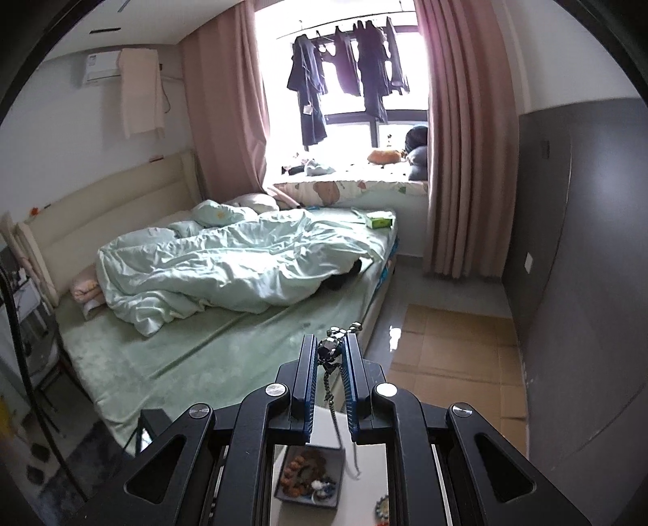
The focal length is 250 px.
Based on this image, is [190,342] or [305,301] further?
[305,301]

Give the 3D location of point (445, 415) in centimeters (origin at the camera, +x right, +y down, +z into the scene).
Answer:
(4.0, 4.6, 6.8)

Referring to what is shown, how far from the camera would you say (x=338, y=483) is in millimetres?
324

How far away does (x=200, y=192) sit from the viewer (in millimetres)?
2164

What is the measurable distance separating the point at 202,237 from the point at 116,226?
1064 millimetres

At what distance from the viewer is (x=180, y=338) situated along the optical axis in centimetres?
70.5

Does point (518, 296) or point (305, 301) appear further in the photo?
point (518, 296)

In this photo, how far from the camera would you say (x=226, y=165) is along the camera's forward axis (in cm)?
186.0

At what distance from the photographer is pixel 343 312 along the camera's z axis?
777 millimetres

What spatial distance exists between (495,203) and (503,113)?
57.6 cm

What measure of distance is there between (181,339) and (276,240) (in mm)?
689

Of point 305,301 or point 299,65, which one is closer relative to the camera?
point 305,301

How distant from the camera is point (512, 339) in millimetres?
1050

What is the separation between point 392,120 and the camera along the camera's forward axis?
2.070 metres

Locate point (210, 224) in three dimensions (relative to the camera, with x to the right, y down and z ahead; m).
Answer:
(-0.714, -0.334, 1.393)

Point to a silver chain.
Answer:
[326,380]

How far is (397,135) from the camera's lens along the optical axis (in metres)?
2.138

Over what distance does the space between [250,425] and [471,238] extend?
164.0 cm
